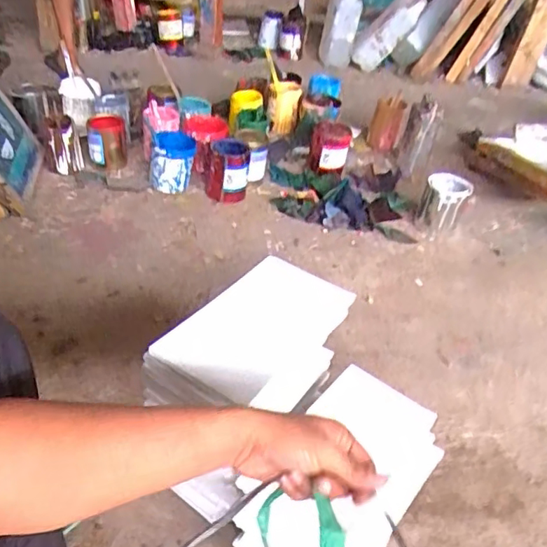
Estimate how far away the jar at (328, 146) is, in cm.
162.3
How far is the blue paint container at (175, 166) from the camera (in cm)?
151.1
